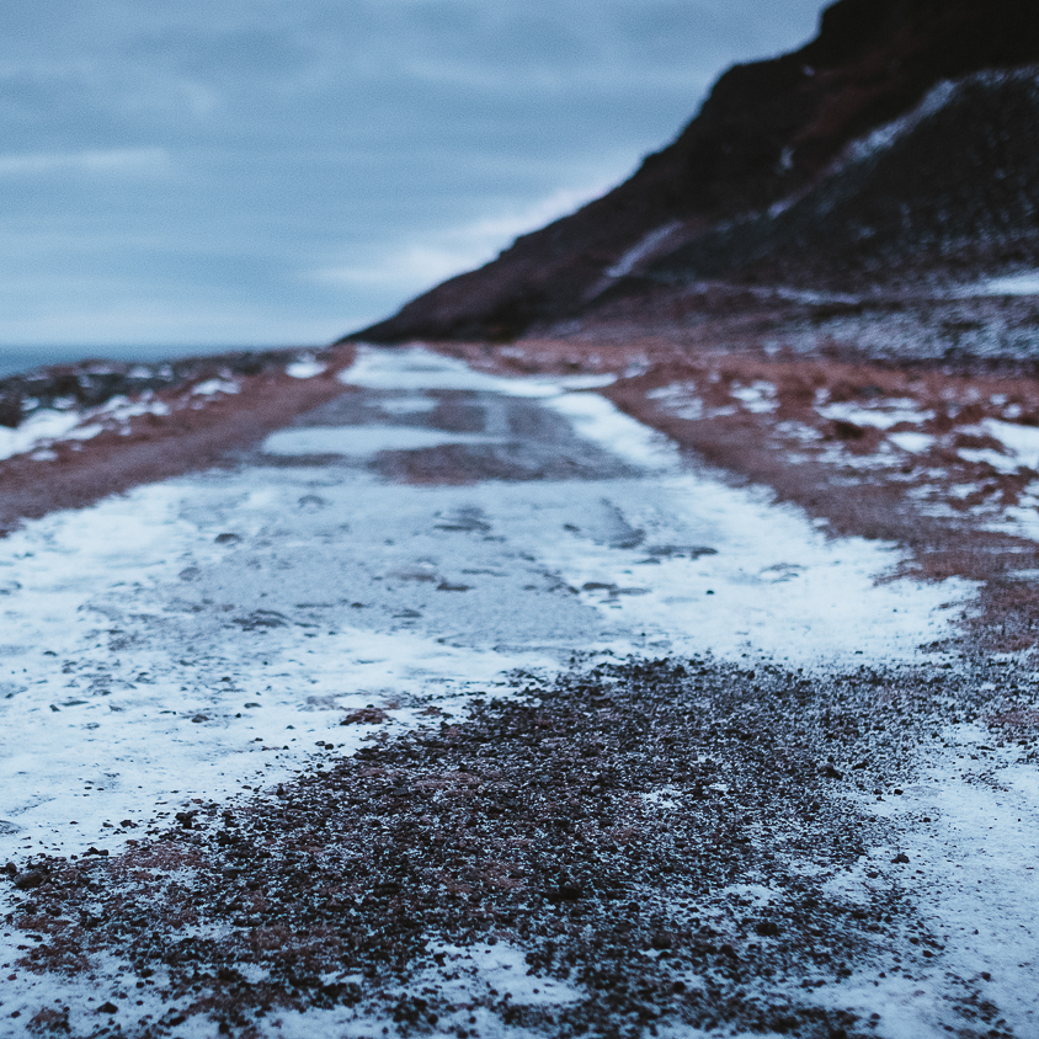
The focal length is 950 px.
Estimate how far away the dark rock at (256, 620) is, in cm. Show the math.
Opposite edges: (232, 622), (284, 616)
True span ≈ 30.8 cm
Apparent span = √((284 − 232)² + (622 − 616)²) = 52 px
Distance from the camera = focal length × true span ÷ apparent span = 950 × 30.8 ÷ 52 = 562.7 cm
